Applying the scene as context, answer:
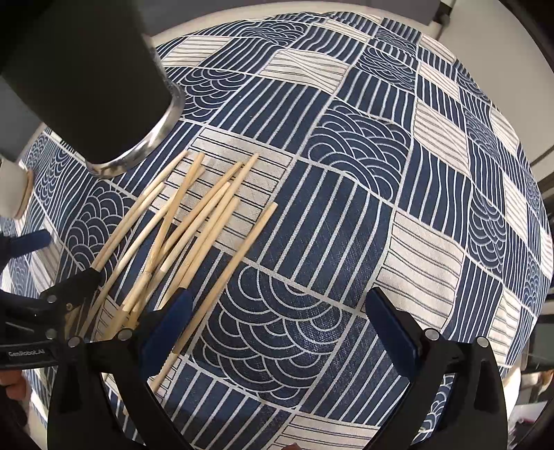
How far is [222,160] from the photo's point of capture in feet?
0.44

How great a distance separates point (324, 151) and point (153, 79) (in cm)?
13.7

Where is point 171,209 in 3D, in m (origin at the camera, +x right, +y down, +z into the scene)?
(-0.066, -0.013, 0.122)

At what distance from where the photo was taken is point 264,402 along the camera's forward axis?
0.10 meters

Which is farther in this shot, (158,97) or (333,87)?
(333,87)

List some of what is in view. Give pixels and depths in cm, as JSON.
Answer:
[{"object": "cloth", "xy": [346, 225], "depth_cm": 12.3}]

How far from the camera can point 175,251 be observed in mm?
118

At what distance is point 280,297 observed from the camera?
0.372 ft

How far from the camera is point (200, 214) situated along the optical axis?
12.4 centimetres

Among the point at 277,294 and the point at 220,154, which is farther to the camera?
the point at 220,154

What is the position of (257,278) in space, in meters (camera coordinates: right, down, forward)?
(-0.011, 0.027, 0.116)

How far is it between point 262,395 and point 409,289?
0.11 meters

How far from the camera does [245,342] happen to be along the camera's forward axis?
0.351 ft

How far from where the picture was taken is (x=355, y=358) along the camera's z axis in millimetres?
103

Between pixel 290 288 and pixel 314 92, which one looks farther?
pixel 314 92

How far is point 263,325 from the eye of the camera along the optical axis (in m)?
0.11

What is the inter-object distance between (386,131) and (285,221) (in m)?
0.11

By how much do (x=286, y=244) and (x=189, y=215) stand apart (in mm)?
62
